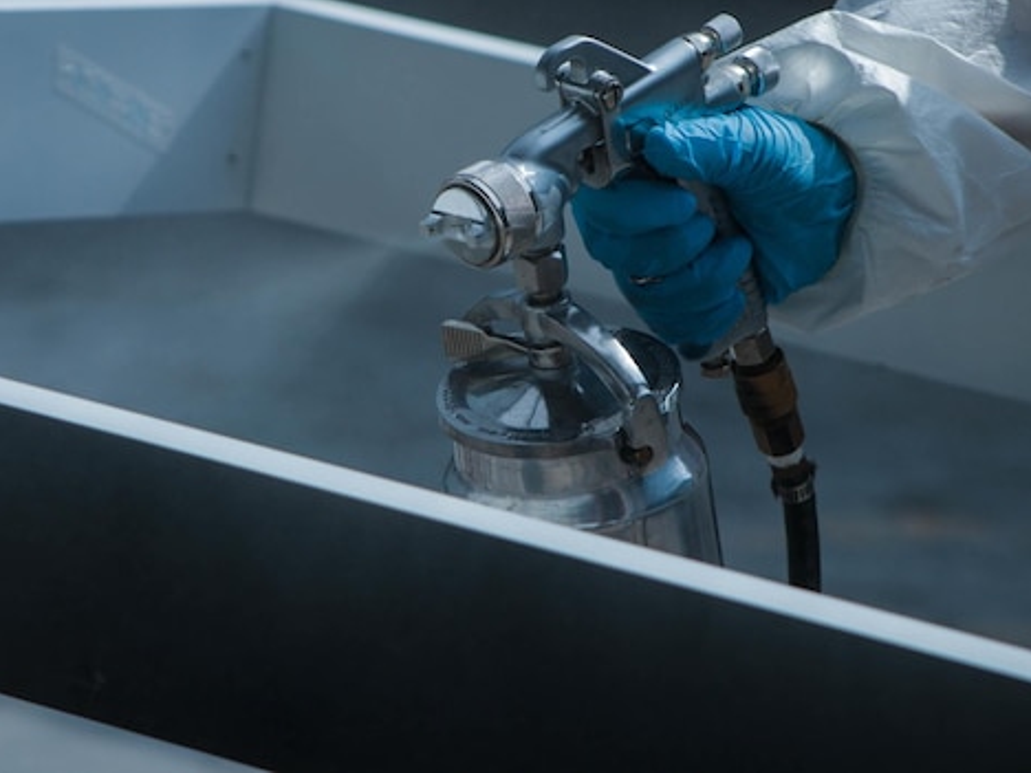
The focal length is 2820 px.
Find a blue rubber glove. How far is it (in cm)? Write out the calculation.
Position in the image: (686, 241)
Endpoints: (606, 267), (847, 157)
Size in pixels = √((847 - 606)² + (267 - 157)²) = 265 px
Physical size ≈ 12.4 cm
Depth = focal length · physical size / size in pixels = 2820 · 12.4 / 265 = 132.0 cm
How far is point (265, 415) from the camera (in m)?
1.700
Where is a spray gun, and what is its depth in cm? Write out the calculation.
Position in the image: (580, 368)
Endpoints: (576, 38), (624, 536)
Size in pixels = √((624 - 576)² + (536 - 38)²) = 500 px
Physical size ≈ 22.3 cm
Depth = focal length · physical size / size in pixels = 2820 · 22.3 / 500 = 125.8 cm
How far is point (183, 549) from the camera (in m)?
1.129
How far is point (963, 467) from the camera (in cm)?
167.1
